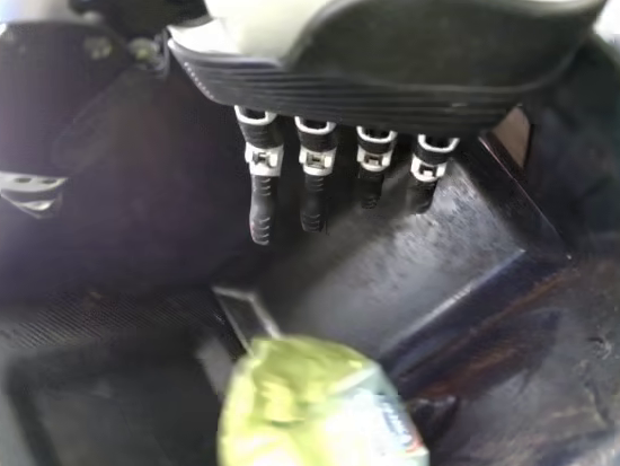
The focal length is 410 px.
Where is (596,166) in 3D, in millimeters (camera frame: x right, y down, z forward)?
(92, -20, 111)

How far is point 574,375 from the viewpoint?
0.318 feet

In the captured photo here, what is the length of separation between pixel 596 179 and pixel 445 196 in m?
0.216

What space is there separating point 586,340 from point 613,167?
0.056 meters

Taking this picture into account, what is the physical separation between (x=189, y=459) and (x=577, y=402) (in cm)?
28.3

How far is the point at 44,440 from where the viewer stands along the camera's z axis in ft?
0.662

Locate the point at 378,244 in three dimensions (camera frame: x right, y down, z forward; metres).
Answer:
(0.060, 0.010, 0.361)

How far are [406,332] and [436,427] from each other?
0.589ft

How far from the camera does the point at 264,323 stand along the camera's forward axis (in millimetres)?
414

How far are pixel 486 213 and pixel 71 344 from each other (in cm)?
33.6

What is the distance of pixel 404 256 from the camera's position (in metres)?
0.352

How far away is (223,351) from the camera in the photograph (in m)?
0.380

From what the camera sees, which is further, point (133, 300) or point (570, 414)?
point (133, 300)

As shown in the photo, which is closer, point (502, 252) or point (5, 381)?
point (5, 381)

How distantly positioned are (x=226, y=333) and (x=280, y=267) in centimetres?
8.3

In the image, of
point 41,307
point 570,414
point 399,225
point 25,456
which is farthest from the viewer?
point 399,225

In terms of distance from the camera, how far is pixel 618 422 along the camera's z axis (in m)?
0.059

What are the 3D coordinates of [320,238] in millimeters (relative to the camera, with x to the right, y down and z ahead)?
(10, 5, 385)

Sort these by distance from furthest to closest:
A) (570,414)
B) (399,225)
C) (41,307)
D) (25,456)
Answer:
(399,225) → (41,307) → (25,456) → (570,414)

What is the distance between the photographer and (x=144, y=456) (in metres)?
0.254

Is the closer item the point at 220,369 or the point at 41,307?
the point at 41,307

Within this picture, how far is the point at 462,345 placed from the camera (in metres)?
0.297

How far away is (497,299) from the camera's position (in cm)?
30.2
